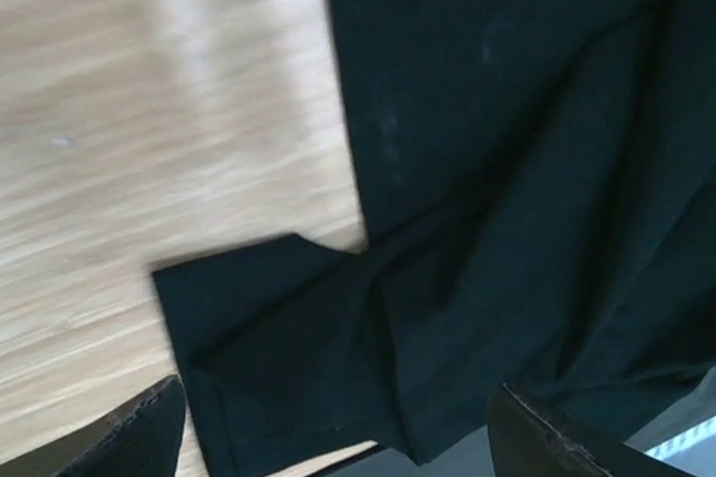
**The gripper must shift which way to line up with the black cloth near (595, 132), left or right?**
Looks like right.

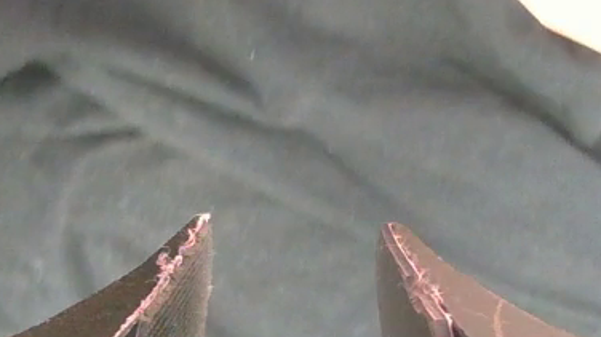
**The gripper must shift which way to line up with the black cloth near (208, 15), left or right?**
Looks like left.

